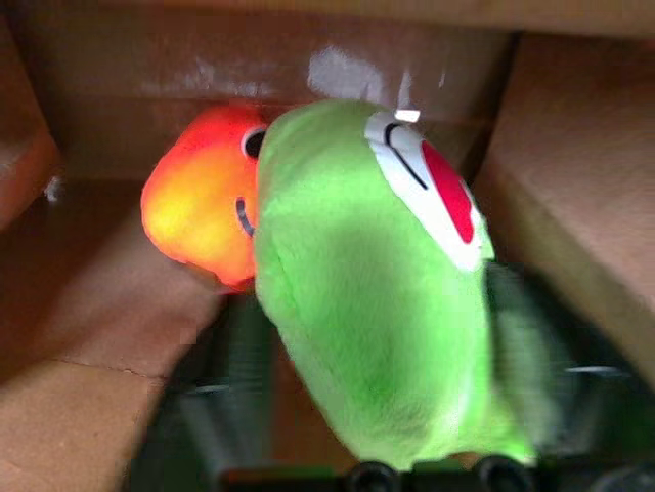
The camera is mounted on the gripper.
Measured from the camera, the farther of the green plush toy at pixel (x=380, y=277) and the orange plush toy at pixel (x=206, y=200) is the orange plush toy.
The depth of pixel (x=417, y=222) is 9.4 cm.
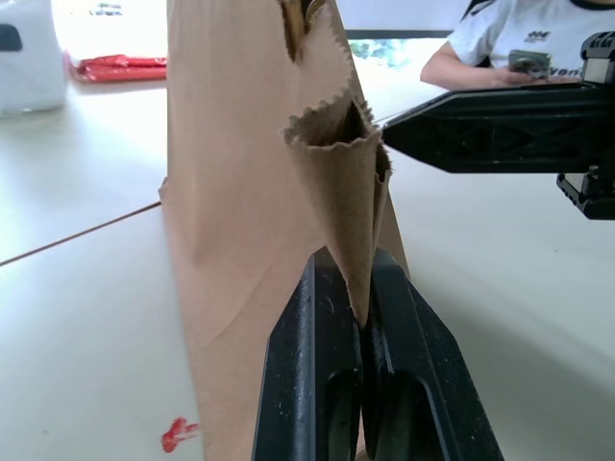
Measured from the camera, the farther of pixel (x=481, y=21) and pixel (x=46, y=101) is pixel (x=481, y=21).
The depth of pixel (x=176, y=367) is 16.9 cm.
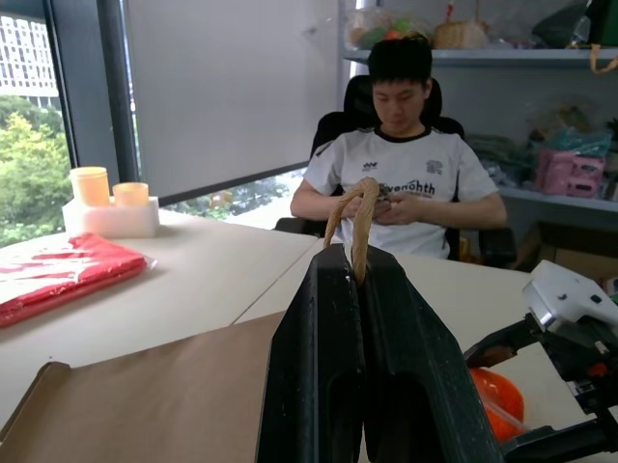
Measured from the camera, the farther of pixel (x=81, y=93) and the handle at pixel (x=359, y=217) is pixel (x=81, y=93).
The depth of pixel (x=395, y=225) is 104.9 cm.
